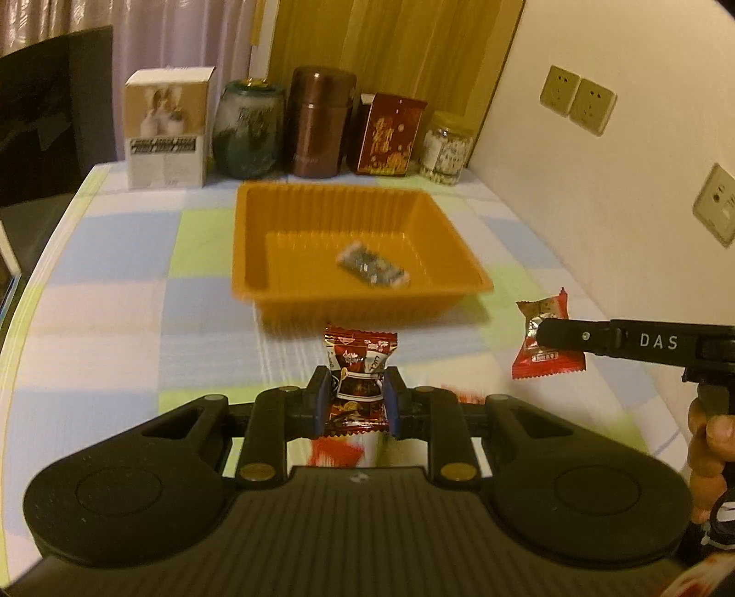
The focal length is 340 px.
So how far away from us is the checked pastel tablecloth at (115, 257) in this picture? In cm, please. 35.3 cm
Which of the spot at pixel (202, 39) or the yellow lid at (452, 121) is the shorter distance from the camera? The yellow lid at (452, 121)
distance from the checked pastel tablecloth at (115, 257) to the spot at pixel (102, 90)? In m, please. 0.595 m
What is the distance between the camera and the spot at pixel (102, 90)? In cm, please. 55.7 cm
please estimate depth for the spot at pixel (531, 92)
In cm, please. 56.8 cm
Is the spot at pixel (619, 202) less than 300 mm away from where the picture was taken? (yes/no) No
